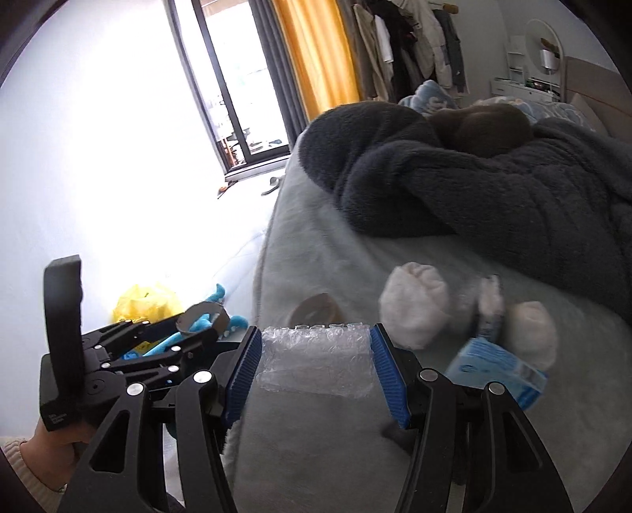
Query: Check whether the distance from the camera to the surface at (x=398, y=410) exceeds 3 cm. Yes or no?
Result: Yes
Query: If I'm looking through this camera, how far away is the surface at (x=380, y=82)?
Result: 124.4 cm
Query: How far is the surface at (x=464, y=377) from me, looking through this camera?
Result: 13.1 cm
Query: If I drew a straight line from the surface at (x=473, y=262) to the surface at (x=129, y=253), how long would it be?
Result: 130.7 cm
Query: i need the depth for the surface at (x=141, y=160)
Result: 103.5 cm
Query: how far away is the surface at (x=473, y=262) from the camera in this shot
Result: 25.7 cm
